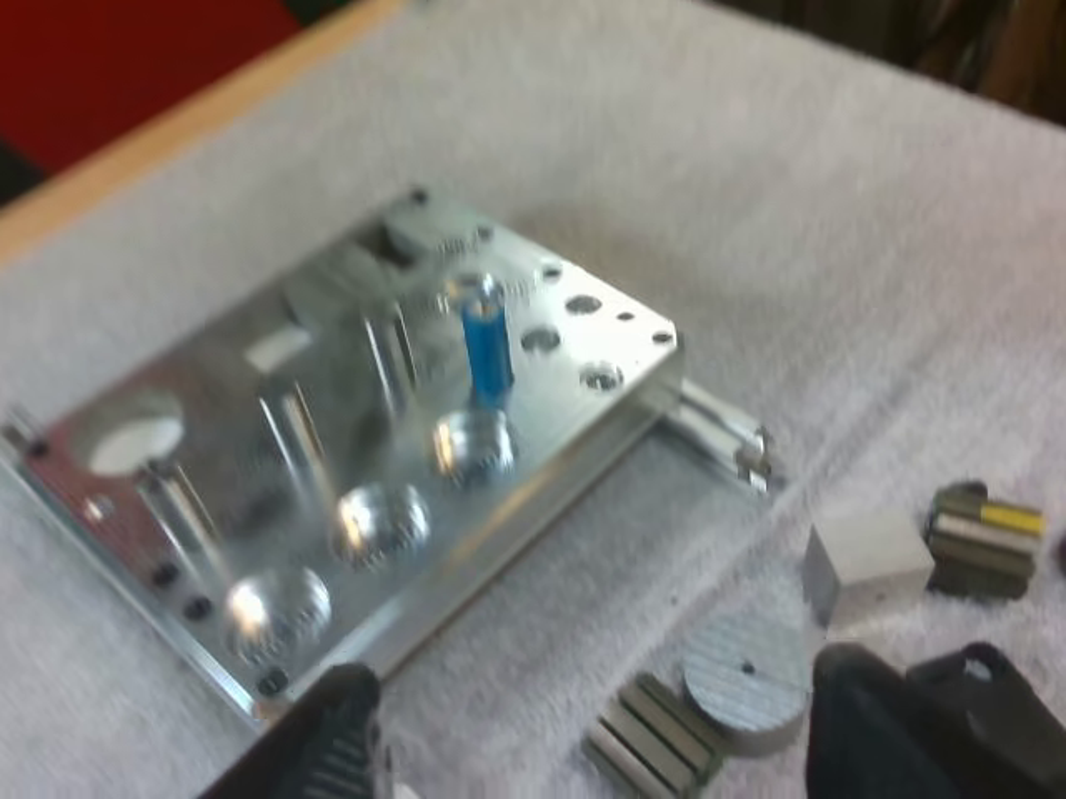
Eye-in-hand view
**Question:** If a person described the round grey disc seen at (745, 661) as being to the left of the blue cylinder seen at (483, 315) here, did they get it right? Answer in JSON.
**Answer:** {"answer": "no"}

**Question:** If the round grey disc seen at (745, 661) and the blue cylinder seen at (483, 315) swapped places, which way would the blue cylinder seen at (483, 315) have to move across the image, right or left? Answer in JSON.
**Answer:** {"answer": "right"}

